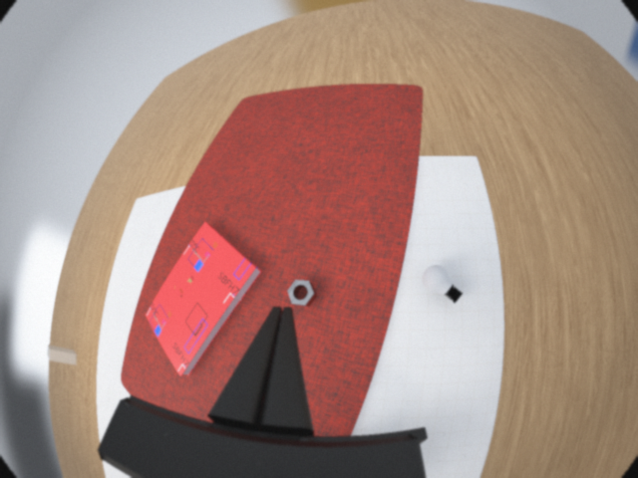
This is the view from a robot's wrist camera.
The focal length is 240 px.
Q1. Which way to the surface at (435, 296) from the tool tip, left or right?
A1. right

Q2. L/R offset to the book from the tips? Measure in centimeters.
A2. 13.6 to the left

Q3. Give the along-axis distance from the fingertip plane to the nut. Measure in centimeters.
A3. 10.2

